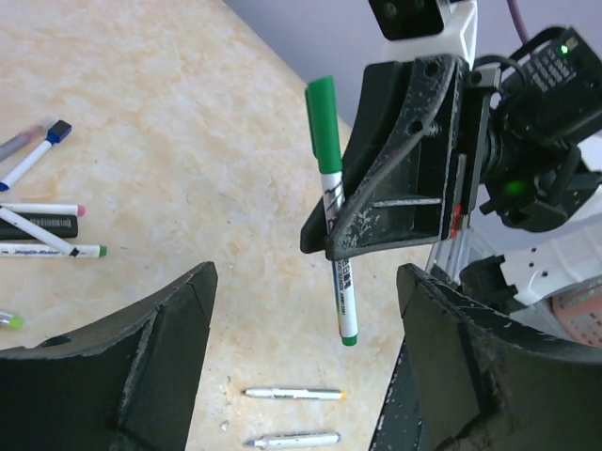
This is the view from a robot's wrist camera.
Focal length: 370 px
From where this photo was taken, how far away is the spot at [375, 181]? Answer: 18.1 centimeters.
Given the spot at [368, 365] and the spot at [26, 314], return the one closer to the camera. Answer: The spot at [26, 314].
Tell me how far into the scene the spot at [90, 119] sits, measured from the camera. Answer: 43.6 centimeters.
